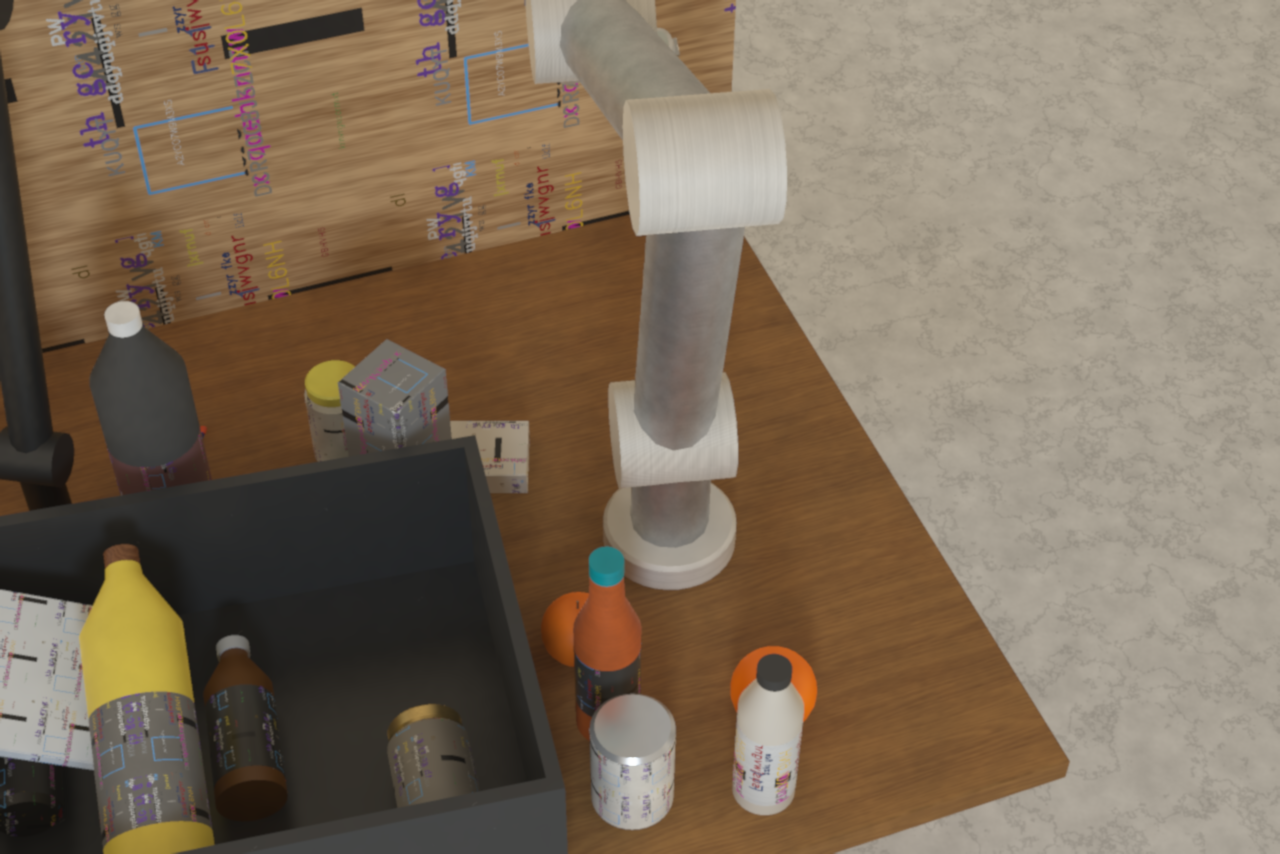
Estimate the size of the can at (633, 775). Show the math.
Actual size: about 12.5 cm
Edge pixels: (633, 694), (633, 829)
Apparent size = 829 - 694 = 135 px
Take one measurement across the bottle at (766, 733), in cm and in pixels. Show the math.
Actual size: about 5.5 cm
Edge pixels: (736, 731), (800, 737)
Apparent size = sqrt((800 - 736)^2 + (737 - 731)^2) = 64 px
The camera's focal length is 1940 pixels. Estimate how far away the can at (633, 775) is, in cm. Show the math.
Distance from the camera = focal length * actual size / apparent size = 1940 * 12.5 / 135 = 179.6 cm
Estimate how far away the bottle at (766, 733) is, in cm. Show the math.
Distance from the camera = focal length * actual size / apparent size = 1940 * 5.5 / 64 = 166.7 cm
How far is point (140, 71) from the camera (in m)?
1.934
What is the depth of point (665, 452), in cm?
179.0
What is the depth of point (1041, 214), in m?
3.744
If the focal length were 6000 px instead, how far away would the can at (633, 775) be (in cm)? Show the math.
Distance from the camera = focal length * actual size / apparent size = 6000 * 12.5 / 135 = 555.6 cm
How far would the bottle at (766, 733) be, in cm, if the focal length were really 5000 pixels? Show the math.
Distance from the camera = focal length * actual size / apparent size = 5000 * 5.5 / 64 = 429.7 cm
